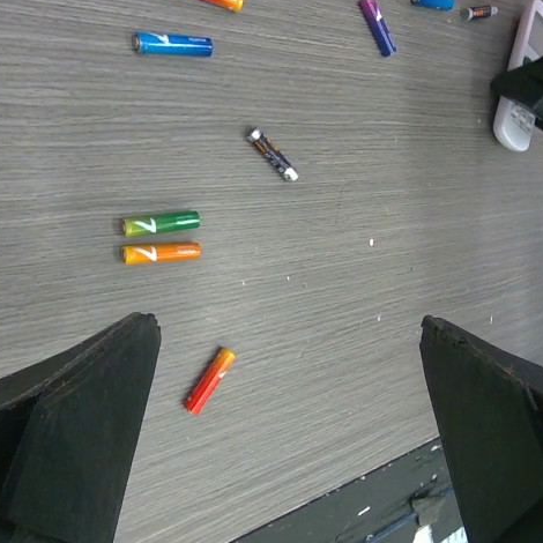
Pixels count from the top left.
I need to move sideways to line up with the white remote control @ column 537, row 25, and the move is 23.4 centimetres right.
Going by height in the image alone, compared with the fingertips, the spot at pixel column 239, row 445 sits lower.
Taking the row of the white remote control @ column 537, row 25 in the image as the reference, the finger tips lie below it.
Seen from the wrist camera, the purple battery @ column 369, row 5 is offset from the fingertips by 5.6 centimetres right.
